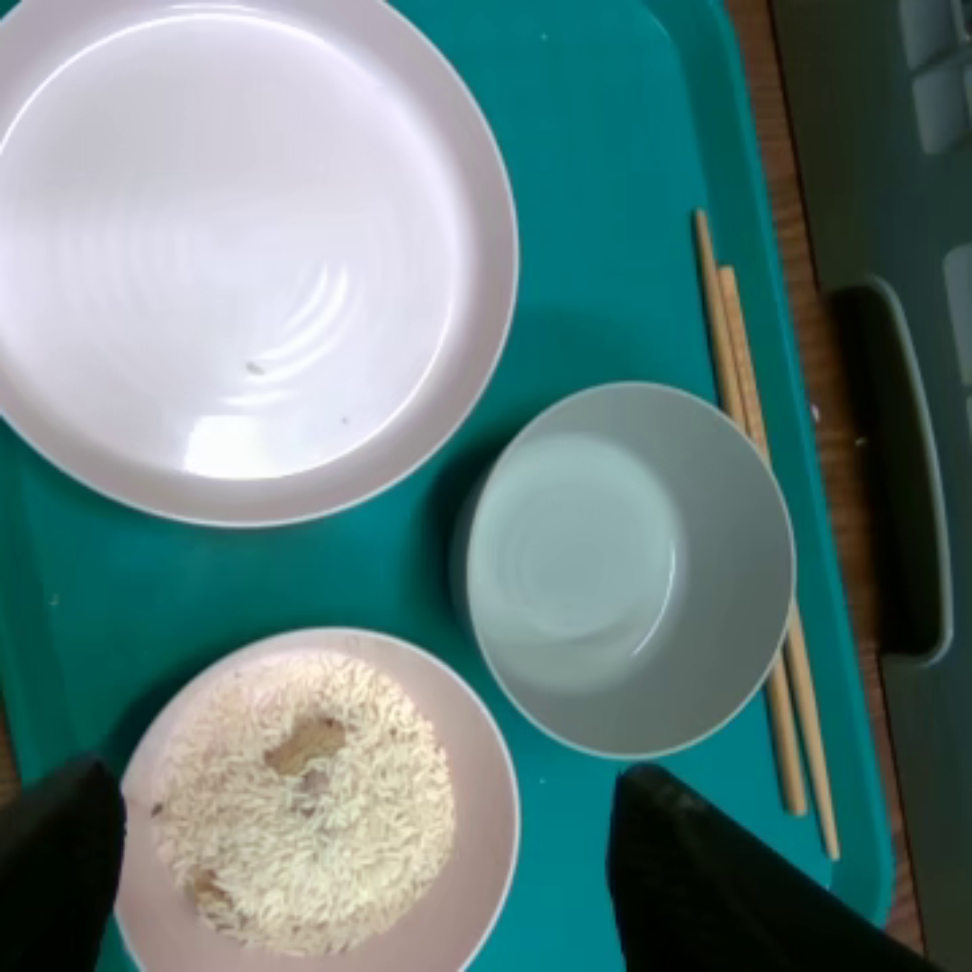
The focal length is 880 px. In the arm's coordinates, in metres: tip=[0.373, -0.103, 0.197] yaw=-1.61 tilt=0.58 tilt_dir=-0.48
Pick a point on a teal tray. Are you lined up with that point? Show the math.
Teal tray: at (125, 592)
Going straight down, the gripper lands at: (200, 627)
Offset right in the picture: about -0.024 m
Offset up in the picture: about 0.011 m
Picture right, in the arm's axes = (cos(yaw), sin(yaw)) = (cos(-1.61), sin(-1.61)) = (-0.039, -0.999)
Picture up, in the arm's axes = (-sin(yaw), cos(yaw)) = (0.999, -0.039)
Move = offset right * picture right + offset up * picture up = -0.024 * (-0.039, -0.999) + 0.011 * (0.999, -0.039) = (0.012, 0.024) m
Target = tip + move = (0.373, -0.103) + (0.012, 0.024) = (0.385, -0.079) m
Distance to move = sqrt(0.012^2 + 0.024^2) = 0.027 m
Lined up (within 0.02 m)? 0.027 >= 0.02, so no
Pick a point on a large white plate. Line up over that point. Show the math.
Large white plate: at (220, 225)
Going straight down, the gripper lands at: (200, 627)
Offset right in the picture: about 0.003 m
Offset up in the picture: about 0.133 m
Picture right, in the arm's axes = (cos(yaw), sin(yaw)) = (cos(-1.61), sin(-1.61)) = (-0.039, -0.999)
Picture up, in the arm's axes = (-sin(yaw), cos(yaw)) = (0.999, -0.039)
Move = offset right * picture right + offset up * picture up = 0.003 * (-0.039, -0.999) + 0.133 * (0.999, -0.039) = (0.133, -0.008) m
Target = tip + move = (0.373, -0.103) + (0.133, -0.008) = (0.506, -0.111) m
Distance to move = sqrt(0.133^2 + (-0.008)^2) = 0.133 m
Lined up already (within 0.02 m)? 0.133 >= 0.02, so no
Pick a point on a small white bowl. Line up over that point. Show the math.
Small white bowl: at (622, 552)
Going straight down, the gripper lands at: (200, 627)
Offset right in the picture: about 0.154 m
Offset up in the picture: about 0.026 m
Picture right, in the arm's axes = (cos(yaw), sin(yaw)) = (cos(-1.61), sin(-1.61)) = (-0.039, -0.999)
Picture up, in the arm's axes = (-sin(yaw), cos(yaw)) = (0.999, -0.039)
Move = offset right * picture right + offset up * picture up = 0.154 * (-0.039, -0.999) + 0.026 * (0.999, -0.039) = (0.020, -0.155) m
Target = tip + move = (0.373, -0.103) + (0.020, -0.155) = (0.393, -0.258) m
Distance to move = sqrt(0.020^2 + (-0.155)^2) = 0.156 m
Lined up already (within 0.02 m)? 0.156 >= 0.02, so no
